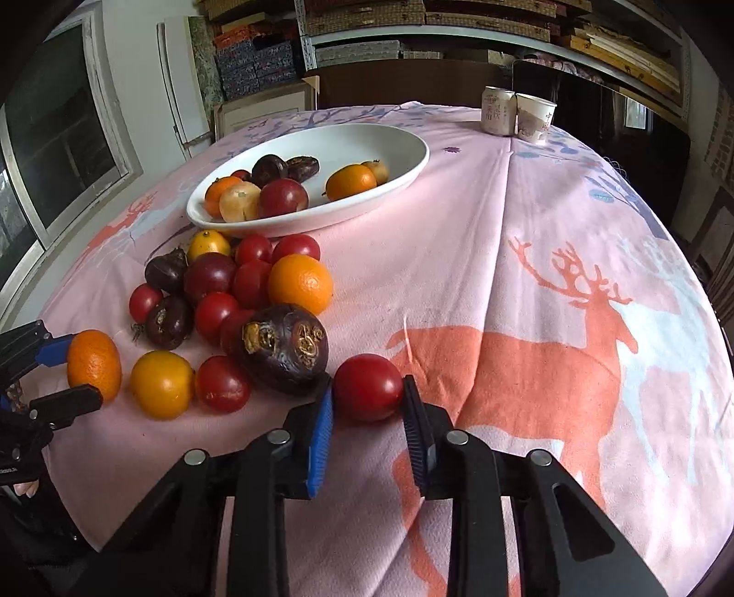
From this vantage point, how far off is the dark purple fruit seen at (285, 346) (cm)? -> 11.6
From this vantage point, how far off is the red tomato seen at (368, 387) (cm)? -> 10.6
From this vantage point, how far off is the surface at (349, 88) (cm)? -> 99.4
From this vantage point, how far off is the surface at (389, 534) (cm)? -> 8.2
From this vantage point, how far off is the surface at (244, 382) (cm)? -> 12.3
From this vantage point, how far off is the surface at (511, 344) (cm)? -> 13.6
